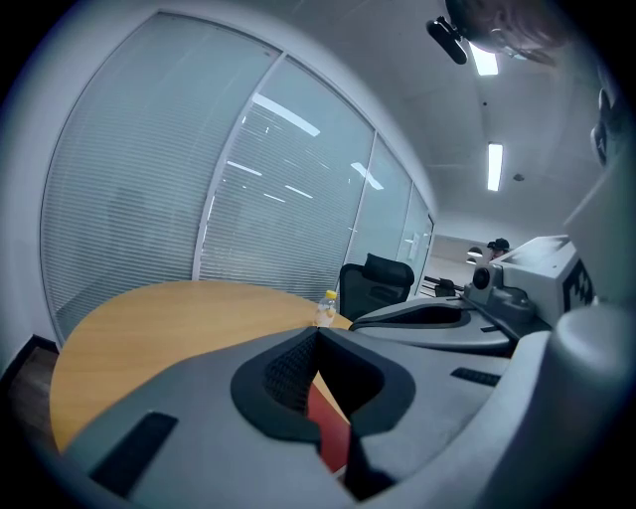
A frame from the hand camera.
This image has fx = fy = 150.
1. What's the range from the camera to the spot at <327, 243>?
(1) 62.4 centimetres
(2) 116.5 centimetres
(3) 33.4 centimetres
2
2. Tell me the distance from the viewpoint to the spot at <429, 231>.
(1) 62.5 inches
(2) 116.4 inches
2
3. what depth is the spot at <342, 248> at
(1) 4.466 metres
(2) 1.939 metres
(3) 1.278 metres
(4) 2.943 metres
3
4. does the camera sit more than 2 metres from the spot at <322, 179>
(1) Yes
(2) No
2
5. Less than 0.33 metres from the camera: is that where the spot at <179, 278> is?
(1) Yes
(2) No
2
